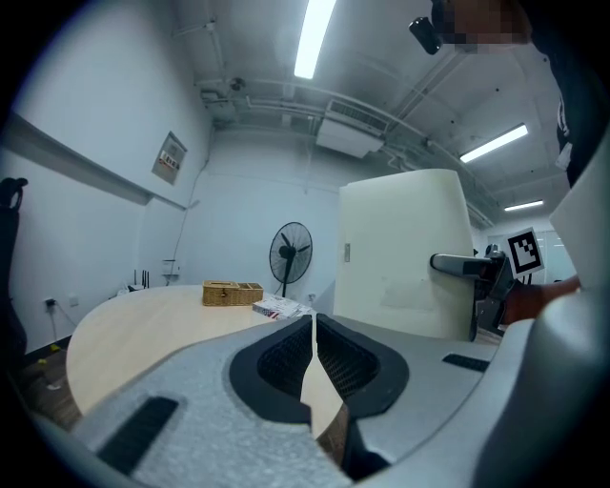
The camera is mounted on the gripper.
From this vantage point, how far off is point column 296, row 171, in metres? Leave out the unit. 2.222
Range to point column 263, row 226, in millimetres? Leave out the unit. 2090
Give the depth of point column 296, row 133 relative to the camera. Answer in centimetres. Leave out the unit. 211.6
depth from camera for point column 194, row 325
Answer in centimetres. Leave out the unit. 39.6
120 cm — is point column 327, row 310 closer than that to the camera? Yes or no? No.
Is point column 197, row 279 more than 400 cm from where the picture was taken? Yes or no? No.
